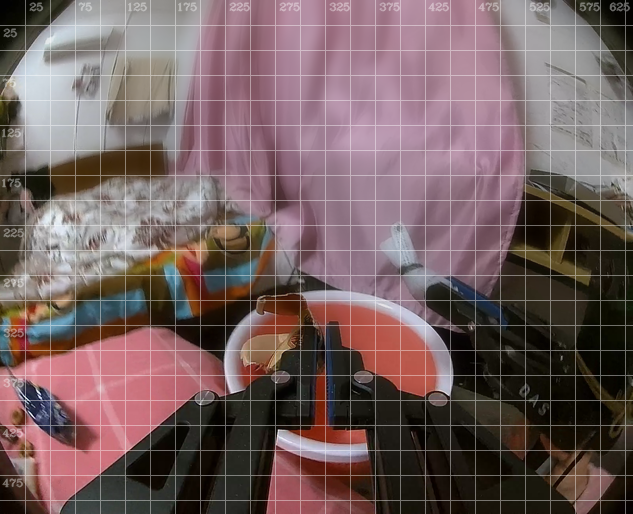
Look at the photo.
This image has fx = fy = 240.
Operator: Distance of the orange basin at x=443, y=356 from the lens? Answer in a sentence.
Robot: The orange basin at x=443, y=356 sits 266 millimetres from the camera.
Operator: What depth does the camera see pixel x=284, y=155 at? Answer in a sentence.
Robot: In camera coordinates, pixel x=284, y=155 has a depth of 1009 millimetres.
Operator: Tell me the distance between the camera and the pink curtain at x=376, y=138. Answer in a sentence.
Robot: The camera is separated from the pink curtain at x=376, y=138 by 507 millimetres.
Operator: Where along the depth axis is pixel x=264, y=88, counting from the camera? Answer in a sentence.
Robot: The estimated depth of pixel x=264, y=88 from the camera is 991 millimetres.
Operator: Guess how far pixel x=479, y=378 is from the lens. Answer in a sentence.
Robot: The image puts pixel x=479, y=378 at a depth of 737 millimetres.
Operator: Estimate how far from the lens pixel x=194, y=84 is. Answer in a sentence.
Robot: Pixel x=194, y=84 appears at a camera distance of 1252 millimetres.
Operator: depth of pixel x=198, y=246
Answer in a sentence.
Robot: Pixel x=198, y=246 appears at a camera distance of 635 millimetres.
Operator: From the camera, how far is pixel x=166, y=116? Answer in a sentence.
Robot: Pixel x=166, y=116 is at a depth of 1808 millimetres.
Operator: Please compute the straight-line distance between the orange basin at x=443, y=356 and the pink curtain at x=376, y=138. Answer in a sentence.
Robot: A string stretched from the orange basin at x=443, y=356 to the pink curtain at x=376, y=138 would measure 482 millimetres.
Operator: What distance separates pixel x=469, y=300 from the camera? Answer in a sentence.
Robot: From the viewpoint of this photo, pixel x=469, y=300 is 136 millimetres away.
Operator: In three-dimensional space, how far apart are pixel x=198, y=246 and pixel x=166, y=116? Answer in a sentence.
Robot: The Euclidean distance from pixel x=198, y=246 to pixel x=166, y=116 measures 2275 millimetres.
